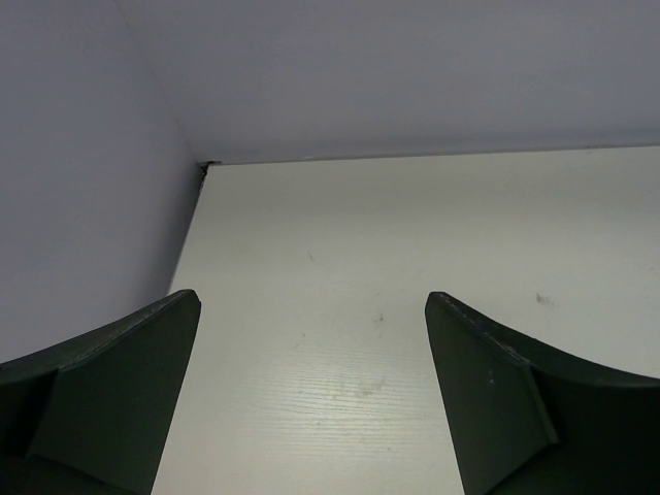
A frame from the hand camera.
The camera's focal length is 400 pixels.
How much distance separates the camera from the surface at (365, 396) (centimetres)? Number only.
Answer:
43.7
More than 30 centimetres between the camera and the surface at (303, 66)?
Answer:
yes
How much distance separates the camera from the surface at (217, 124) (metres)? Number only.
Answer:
0.644
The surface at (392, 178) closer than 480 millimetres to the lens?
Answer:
no
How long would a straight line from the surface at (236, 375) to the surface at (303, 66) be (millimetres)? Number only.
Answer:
416
